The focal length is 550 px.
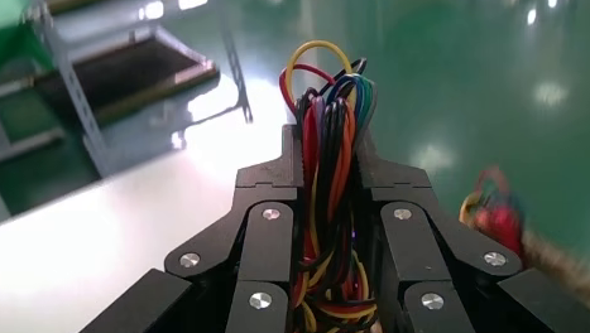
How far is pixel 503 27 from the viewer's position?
2909 millimetres

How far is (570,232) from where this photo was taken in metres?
1.68

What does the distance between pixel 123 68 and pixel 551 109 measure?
1.68 metres

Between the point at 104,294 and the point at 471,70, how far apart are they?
7.285 feet

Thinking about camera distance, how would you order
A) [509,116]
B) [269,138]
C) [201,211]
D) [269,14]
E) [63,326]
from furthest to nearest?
[269,14] → [509,116] → [269,138] → [201,211] → [63,326]

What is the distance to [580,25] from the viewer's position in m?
2.79

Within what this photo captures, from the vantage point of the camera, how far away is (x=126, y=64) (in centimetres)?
201.1

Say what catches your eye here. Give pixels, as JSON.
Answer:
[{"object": "wires", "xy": [325, 207]}]

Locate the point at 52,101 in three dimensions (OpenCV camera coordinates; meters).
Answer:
(-0.802, -0.216, 1.802)

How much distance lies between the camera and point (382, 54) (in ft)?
9.37

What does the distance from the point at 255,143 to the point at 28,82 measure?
8.349ft

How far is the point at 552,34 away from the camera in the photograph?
274.8 cm

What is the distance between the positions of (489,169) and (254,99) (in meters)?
1.17

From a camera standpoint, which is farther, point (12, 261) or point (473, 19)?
point (473, 19)

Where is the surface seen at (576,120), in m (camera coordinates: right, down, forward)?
(1.096, -0.181, 2.138)

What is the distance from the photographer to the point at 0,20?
1268 millimetres

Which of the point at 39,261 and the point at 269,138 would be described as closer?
the point at 39,261

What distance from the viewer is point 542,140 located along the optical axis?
2.06 meters
